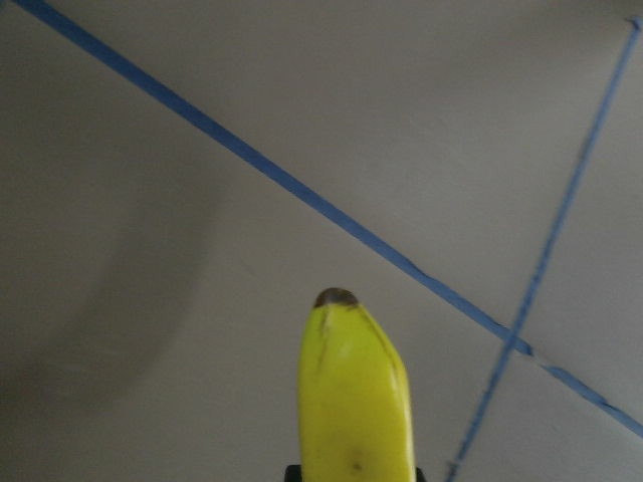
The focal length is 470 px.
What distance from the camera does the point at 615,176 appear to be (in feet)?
1.530

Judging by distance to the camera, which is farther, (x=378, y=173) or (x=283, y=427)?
(x=378, y=173)

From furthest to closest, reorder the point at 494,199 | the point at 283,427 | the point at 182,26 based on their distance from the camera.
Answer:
the point at 494,199 → the point at 283,427 → the point at 182,26

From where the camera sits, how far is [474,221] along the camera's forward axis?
38.4 cm

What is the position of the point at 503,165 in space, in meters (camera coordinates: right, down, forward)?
(0.155, -0.067, 0.398)

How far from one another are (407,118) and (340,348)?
26.1cm

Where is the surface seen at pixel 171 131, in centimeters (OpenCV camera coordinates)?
(-9.0, -6.7, 27.8)

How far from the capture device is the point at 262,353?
0.304 meters

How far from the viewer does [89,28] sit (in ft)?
0.848

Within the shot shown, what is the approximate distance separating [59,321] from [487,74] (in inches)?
14.26

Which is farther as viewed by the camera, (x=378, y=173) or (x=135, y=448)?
(x=378, y=173)

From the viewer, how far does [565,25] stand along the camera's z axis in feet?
1.422

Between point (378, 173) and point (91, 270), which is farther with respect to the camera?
point (378, 173)

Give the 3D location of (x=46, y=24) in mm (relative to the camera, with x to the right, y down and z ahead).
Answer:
(-148, -118, 249)

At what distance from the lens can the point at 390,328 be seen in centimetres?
34.7

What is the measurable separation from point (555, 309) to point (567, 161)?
138 millimetres

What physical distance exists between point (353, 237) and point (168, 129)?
5.58 inches

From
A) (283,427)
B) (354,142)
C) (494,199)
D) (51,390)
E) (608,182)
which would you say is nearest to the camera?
(51,390)

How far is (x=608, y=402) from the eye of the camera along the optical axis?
1.517 ft

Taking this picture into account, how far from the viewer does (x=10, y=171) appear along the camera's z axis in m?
0.243

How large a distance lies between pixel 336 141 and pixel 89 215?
16.4 centimetres

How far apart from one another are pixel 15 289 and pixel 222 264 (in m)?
0.110

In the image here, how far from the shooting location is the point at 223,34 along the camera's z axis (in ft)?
0.957
